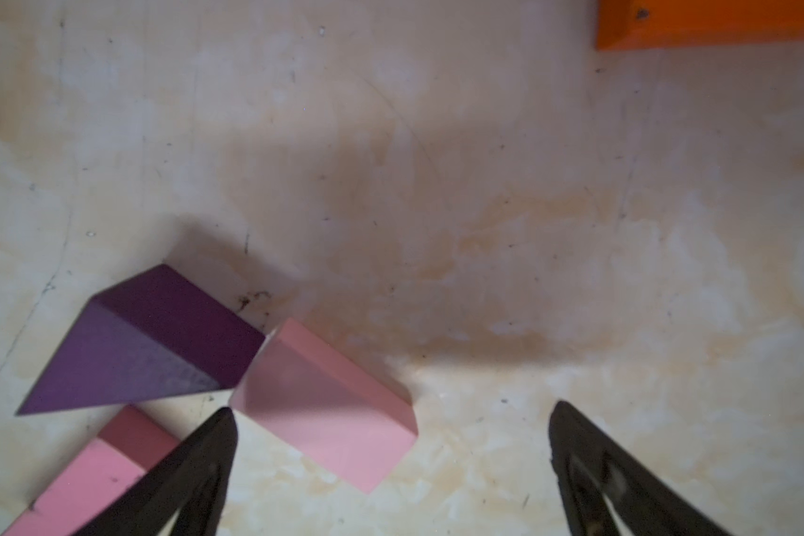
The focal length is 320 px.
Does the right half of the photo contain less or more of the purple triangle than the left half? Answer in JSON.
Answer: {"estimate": "less"}
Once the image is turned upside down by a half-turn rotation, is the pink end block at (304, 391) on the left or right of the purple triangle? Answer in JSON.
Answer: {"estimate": "left"}
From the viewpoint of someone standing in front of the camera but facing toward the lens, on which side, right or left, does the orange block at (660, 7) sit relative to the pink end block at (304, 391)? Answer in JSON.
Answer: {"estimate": "left"}
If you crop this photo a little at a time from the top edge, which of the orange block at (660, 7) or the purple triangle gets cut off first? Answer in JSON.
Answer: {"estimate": "the orange block"}
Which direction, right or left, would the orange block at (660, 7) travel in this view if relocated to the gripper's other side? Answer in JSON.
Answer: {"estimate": "left"}
